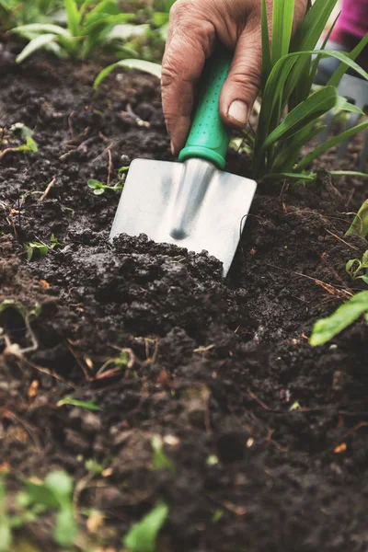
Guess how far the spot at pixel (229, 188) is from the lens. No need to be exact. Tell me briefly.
That's 476 mm.
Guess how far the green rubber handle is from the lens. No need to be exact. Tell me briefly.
Approximately 478 mm.
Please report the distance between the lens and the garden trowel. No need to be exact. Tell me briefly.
Close to 469 mm.
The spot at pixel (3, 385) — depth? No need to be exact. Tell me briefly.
Depth: 367 mm.
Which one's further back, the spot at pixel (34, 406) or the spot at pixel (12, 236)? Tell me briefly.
That would be the spot at pixel (12, 236).
